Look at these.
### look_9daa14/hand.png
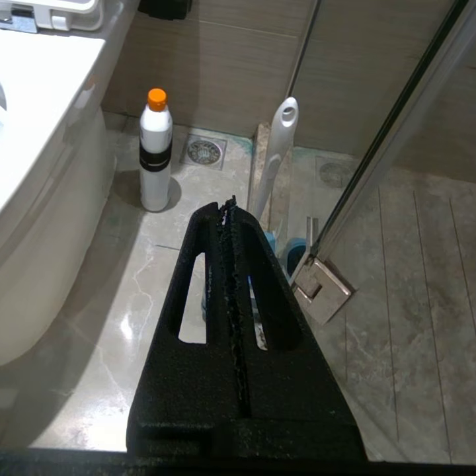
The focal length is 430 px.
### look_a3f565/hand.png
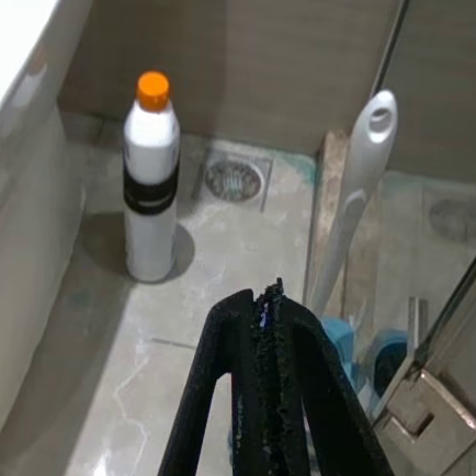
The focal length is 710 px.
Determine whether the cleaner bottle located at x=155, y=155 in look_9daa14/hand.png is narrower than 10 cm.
Yes.
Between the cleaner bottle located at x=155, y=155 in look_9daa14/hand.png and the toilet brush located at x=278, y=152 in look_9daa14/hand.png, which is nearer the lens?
Going with the toilet brush.
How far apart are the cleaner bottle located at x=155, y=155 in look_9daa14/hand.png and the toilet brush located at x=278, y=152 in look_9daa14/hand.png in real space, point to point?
Around 34.4 cm, point to point.
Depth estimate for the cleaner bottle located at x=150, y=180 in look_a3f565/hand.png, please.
Maybe 76.3 cm.
